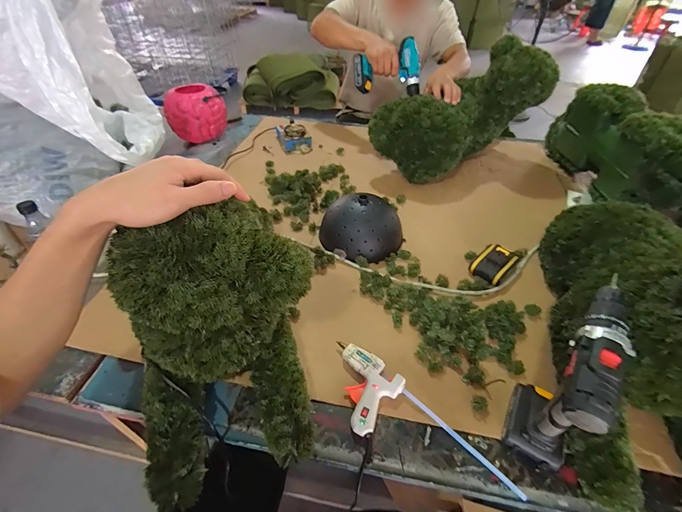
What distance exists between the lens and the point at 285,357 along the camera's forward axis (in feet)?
1.737

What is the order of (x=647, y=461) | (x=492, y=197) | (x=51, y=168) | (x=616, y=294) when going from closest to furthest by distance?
(x=616, y=294) < (x=647, y=461) < (x=51, y=168) < (x=492, y=197)

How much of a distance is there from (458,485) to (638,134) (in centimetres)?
91.9

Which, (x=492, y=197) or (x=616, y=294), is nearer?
(x=616, y=294)

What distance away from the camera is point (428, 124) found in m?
0.923

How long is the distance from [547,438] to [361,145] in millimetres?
1047

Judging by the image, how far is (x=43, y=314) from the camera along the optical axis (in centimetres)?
33.7

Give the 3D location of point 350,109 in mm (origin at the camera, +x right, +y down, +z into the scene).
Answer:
(48, -734, 1646)

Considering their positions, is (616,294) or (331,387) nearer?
(616,294)

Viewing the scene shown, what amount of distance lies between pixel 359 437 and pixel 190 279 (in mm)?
351

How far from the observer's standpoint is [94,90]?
1.029 m

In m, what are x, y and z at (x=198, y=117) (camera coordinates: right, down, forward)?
(-0.500, -0.484, 1.145)

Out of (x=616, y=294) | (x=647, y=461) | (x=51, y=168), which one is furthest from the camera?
(x=51, y=168)

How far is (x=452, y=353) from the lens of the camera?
590 millimetres

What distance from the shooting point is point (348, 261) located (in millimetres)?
766

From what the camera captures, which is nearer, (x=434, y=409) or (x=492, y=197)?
(x=434, y=409)

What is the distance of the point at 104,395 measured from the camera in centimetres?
54.3

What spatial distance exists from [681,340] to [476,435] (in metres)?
0.299

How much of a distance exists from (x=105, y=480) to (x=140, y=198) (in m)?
1.193

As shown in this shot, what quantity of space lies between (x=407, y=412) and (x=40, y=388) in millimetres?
615

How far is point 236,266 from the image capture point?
0.382 m

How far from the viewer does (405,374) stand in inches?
22.90

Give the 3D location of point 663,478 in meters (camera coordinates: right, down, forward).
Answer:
(0.476, 0.327, 0.484)
